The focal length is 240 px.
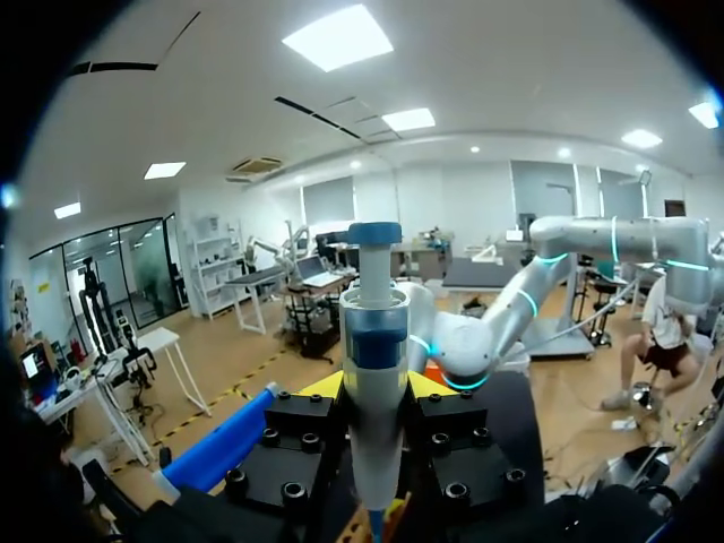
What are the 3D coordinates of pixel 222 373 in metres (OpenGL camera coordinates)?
(-1.613, -0.975, -2.068)

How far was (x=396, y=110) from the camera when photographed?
7.528ft

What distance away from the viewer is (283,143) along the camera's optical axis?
287.6 centimetres

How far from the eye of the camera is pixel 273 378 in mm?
2032

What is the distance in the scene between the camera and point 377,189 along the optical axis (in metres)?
5.303

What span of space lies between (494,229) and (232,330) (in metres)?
5.254

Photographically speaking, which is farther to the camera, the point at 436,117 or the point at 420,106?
the point at 436,117

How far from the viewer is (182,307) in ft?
14.468

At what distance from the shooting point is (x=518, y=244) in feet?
14.010

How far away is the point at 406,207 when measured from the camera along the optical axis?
5152 millimetres

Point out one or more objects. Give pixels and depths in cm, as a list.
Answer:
- pipette (373, 317): 8.1 cm

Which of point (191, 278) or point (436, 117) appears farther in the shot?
point (191, 278)

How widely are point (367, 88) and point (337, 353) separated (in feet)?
8.905

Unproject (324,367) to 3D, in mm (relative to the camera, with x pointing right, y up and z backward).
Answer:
(-476, -816, -2194)

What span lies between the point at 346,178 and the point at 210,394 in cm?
533.1

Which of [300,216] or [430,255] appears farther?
[300,216]

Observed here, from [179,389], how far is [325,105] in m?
3.355

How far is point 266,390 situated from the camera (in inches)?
14.50
